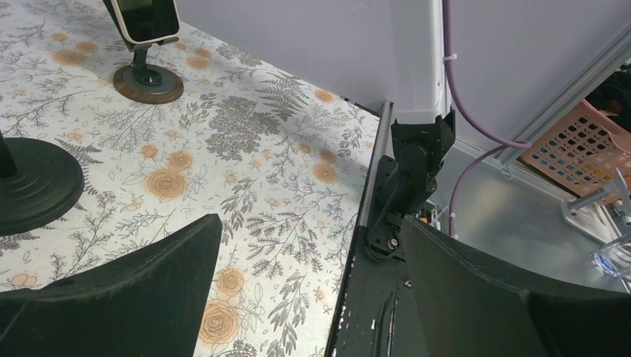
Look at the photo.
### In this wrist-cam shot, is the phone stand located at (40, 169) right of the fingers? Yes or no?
No.

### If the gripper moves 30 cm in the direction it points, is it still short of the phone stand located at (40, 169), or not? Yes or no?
No.

